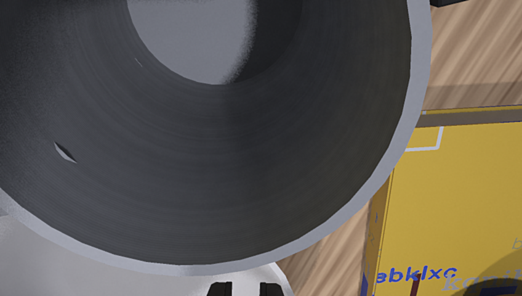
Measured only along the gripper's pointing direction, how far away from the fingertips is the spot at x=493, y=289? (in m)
roughly 0.06 meters
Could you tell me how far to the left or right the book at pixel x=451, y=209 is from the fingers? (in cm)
right: 10 centimeters
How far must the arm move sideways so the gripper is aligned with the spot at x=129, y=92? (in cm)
left: 4 centimeters
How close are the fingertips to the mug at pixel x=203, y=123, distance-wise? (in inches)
roughly 2 inches
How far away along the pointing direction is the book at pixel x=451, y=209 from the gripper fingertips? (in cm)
roughly 6 centimeters
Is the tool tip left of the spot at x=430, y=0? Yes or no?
yes
